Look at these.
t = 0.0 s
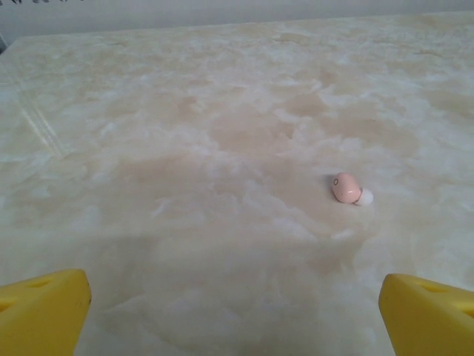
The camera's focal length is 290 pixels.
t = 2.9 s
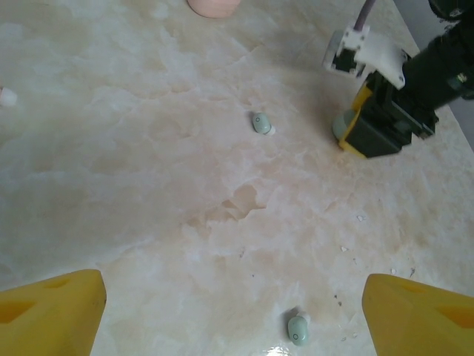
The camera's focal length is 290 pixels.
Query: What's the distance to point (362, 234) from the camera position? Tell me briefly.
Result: The distance from the camera to point (362, 234) is 33.0 centimeters.
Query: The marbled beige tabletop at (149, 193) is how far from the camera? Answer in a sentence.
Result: The distance between the lens and the marbled beige tabletop at (149, 193) is 22.2 centimeters.
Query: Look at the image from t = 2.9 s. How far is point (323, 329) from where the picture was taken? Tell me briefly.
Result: The depth of point (323, 329) is 26.1 centimeters.
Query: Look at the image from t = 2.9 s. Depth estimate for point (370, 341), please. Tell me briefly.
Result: The camera is separated from point (370, 341) by 28.3 centimeters.
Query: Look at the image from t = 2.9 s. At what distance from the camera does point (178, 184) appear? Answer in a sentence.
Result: From where the picture was taken, point (178, 184) is about 23.6 centimeters away.
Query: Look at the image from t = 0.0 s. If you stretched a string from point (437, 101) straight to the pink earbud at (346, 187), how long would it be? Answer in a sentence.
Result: The 3D distance between point (437, 101) and the pink earbud at (346, 187) comes to 16.0 centimeters.
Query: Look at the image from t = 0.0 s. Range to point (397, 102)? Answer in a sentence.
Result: Relative to the camera, point (397, 102) sits at a depth of 26.6 centimeters.
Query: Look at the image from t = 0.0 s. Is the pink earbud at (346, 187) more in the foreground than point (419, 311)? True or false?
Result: False.
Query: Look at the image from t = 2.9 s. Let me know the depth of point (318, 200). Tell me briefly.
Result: The photo places point (318, 200) at a depth of 31.2 centimeters.
